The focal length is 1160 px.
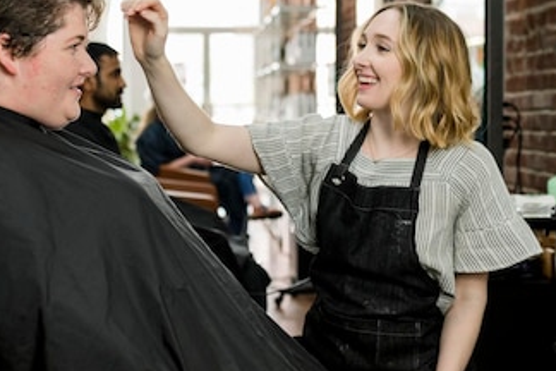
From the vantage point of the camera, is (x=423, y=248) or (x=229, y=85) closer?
(x=423, y=248)

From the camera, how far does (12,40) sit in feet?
5.19

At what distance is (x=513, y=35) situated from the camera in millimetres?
4076

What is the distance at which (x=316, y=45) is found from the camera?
8110 mm

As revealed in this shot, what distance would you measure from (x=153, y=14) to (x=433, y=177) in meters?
0.54

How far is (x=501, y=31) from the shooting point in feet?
11.3

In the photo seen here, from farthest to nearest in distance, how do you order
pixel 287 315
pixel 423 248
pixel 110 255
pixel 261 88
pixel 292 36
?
pixel 261 88 > pixel 292 36 > pixel 287 315 > pixel 423 248 > pixel 110 255

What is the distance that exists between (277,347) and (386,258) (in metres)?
0.26

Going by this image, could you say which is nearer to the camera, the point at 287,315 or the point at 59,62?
the point at 59,62

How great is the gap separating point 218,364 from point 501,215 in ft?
1.88

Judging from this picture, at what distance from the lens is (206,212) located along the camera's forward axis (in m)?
3.45

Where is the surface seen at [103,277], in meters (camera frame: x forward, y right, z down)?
(1.51, -0.23, 0.12)

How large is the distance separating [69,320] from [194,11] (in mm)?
11432

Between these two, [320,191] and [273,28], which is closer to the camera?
[320,191]

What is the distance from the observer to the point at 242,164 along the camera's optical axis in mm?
2056

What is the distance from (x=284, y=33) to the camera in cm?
941

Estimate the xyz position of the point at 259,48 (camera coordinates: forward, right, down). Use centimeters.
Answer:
(1129, -18, -133)

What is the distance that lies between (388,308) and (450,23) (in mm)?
490

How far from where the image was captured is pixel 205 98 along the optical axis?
1270 cm

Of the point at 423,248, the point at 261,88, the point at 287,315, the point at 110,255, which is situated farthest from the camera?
the point at 261,88

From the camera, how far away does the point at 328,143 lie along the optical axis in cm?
201

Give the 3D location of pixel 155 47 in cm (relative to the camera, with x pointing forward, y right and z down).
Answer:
(197, -21, -24)

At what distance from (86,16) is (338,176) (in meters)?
0.52
